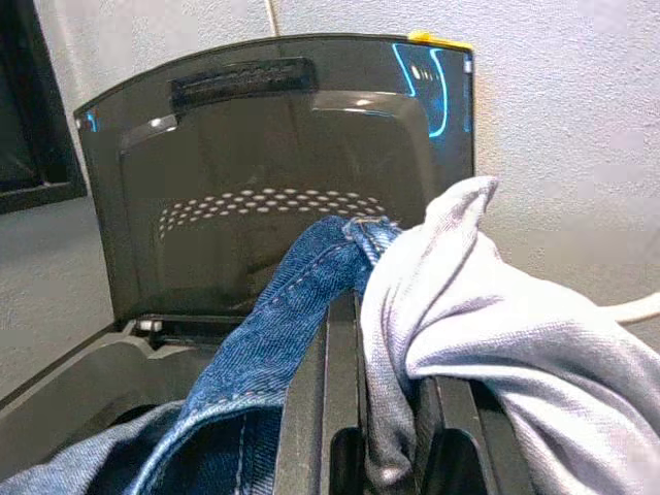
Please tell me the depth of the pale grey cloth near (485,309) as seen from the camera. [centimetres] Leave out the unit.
7.7
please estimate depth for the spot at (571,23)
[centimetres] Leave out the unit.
44.6
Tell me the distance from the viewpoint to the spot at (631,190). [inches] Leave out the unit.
18.4
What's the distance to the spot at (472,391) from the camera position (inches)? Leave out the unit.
2.9
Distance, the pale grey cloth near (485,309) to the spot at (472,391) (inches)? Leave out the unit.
0.6
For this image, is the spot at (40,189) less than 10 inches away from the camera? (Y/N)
N.
